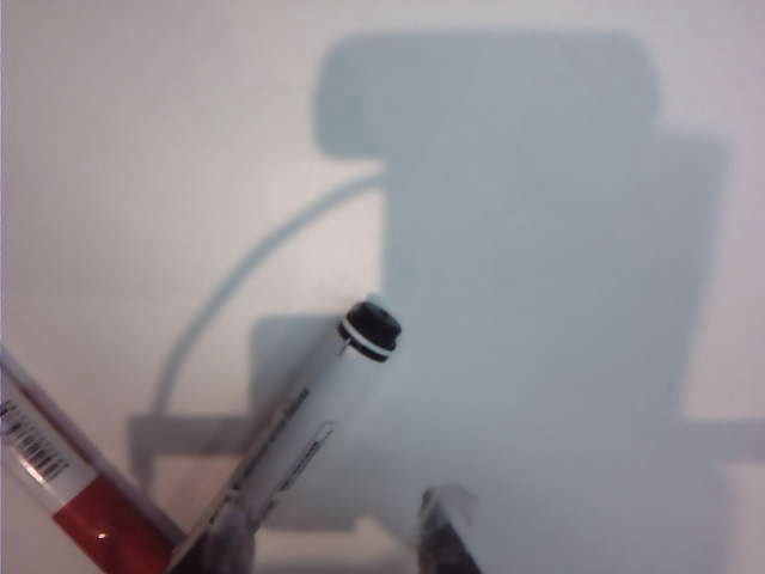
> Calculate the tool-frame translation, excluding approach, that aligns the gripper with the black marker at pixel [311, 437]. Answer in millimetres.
Left 12 mm and down 26 mm.
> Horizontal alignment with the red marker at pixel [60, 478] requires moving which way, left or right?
Left.
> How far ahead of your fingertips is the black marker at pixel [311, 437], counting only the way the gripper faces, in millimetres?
38 mm.
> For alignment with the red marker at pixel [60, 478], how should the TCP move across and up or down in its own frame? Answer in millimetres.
Left 81 mm and down 40 mm.
